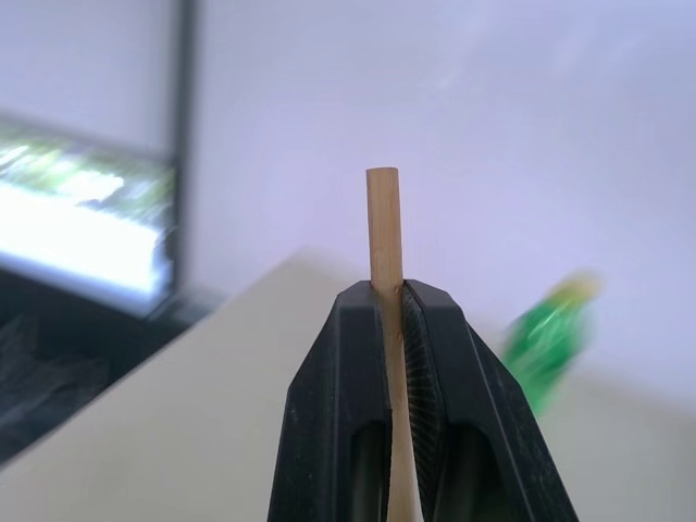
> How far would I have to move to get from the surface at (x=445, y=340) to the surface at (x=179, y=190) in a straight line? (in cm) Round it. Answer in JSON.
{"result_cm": 88}
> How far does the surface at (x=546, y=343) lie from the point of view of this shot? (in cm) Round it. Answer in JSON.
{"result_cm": 39}
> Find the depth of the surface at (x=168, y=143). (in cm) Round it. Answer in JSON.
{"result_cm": 82}
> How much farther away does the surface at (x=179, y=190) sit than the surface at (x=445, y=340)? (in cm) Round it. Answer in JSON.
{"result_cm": 79}
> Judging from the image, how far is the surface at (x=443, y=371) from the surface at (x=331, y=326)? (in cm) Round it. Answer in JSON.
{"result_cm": 2}
